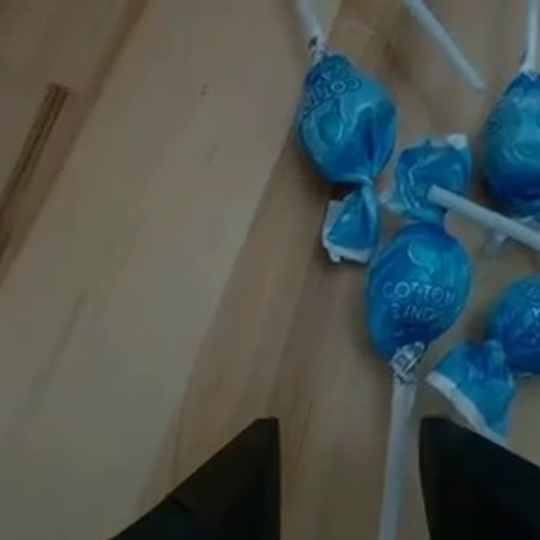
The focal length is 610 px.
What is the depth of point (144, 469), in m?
0.120
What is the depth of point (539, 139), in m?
0.119
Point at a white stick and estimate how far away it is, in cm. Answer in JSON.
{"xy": [402, 438], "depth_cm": 12.3}
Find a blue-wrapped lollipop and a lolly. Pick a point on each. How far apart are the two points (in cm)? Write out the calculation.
Blue-wrapped lollipop: at (531, 129), depth ≈ 11.9 cm
Lolly: at (348, 111), depth ≈ 11.9 cm
Difference across the image ≈ 3.7 cm
Depth difference = 11.9 - 11.9 = 0.0 cm
Straight-line distance = sqrt(difference across the image^2 + depth difference^2) = sqrt(3.7^2 + 0.0^2) = 3.7 cm
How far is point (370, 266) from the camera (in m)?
0.121
